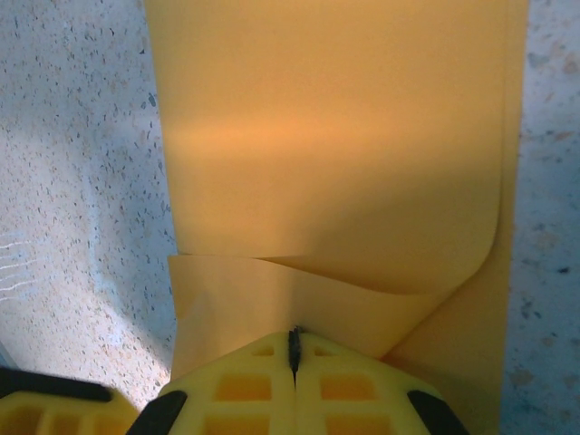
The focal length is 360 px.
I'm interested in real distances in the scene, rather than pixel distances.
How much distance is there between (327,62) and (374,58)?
0.43 inches

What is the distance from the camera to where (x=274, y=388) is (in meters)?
0.065

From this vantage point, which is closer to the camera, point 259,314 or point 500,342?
point 500,342

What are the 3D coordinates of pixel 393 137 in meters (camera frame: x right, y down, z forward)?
(0.020, -0.016, 0.068)

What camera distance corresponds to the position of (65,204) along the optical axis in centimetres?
18.9

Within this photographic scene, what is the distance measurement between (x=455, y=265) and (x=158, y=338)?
12.6 cm

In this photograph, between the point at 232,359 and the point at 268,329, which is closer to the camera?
the point at 232,359

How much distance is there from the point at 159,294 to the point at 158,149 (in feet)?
0.186

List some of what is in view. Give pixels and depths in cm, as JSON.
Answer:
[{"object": "sheet", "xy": [335, 136], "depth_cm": 7.7}]

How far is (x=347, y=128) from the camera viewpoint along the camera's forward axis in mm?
74

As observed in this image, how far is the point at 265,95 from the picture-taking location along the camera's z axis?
8.7 cm

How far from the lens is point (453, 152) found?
6.2 cm

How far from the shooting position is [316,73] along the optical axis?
77mm

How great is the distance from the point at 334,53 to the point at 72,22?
13.2 cm

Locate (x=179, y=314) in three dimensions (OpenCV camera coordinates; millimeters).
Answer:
(-42, 35, 132)

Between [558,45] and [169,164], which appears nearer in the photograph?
[558,45]

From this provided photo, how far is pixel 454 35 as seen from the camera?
0.192 ft

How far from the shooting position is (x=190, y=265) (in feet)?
0.395
